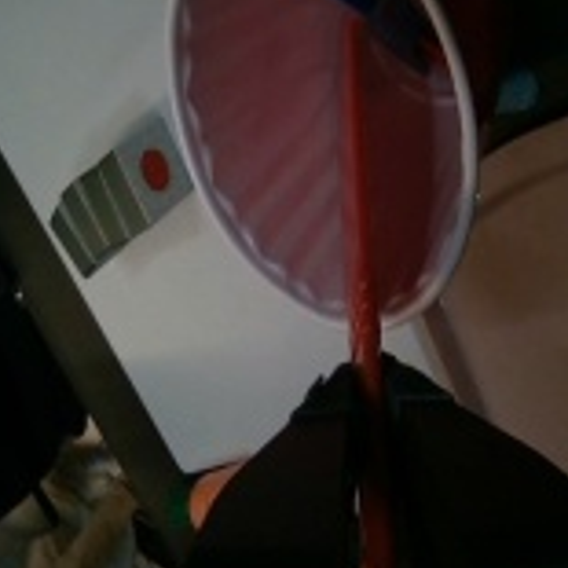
Of point column 456, row 386 and point column 236, row 23, which has the smaller depth? Point column 236, row 23
From where the camera is, is point column 174, row 327 the more distant one compared to point column 533, row 481? Return a boolean. True
Is it more than 80 centimeters from the camera to point column 144, row 364? Return a boolean. False
What's the distance to point column 335, row 452 from the camera position in centimetres? 9.5 centimeters
depth from camera for point column 247, row 298
(Unit: centimetres) 38.2 centimeters
